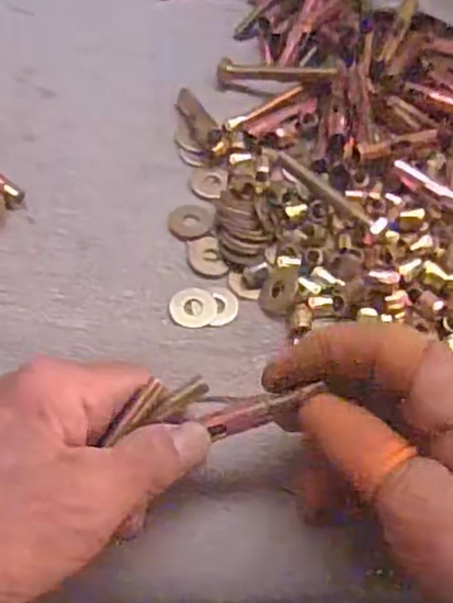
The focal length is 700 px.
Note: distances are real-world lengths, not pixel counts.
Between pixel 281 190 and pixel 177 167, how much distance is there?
0.175ft

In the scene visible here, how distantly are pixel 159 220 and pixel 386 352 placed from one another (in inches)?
6.00

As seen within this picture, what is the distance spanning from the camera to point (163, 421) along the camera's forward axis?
0.787 ft

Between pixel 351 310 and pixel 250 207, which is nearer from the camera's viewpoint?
pixel 351 310

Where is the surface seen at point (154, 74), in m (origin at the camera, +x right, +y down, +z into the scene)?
(-0.039, -0.121, 0.384)

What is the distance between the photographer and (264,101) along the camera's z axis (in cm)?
37.8

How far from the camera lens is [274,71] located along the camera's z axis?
384 millimetres

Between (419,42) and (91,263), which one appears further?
(419,42)

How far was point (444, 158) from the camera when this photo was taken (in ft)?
1.191

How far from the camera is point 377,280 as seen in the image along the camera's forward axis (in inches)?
12.03

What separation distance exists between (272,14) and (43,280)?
20.5 cm

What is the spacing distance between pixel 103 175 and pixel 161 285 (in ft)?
0.230

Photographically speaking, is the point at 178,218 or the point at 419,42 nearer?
the point at 178,218

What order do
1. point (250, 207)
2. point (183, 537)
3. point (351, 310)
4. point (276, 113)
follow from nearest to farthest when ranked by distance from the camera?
1. point (183, 537)
2. point (351, 310)
3. point (250, 207)
4. point (276, 113)

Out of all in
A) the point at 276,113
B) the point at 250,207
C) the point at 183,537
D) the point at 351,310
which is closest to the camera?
the point at 183,537

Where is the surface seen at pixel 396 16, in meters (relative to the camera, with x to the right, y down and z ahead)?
(0.089, -0.150, 0.387)

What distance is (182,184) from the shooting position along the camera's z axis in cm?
34.7

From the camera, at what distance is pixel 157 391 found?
235mm

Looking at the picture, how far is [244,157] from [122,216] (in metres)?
0.068

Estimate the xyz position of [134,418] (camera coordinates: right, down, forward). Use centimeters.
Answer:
(-3.1, 3.9, 23.1)

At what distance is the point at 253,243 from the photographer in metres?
0.328

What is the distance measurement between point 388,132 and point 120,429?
0.694 ft

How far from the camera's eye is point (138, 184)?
13.64 inches
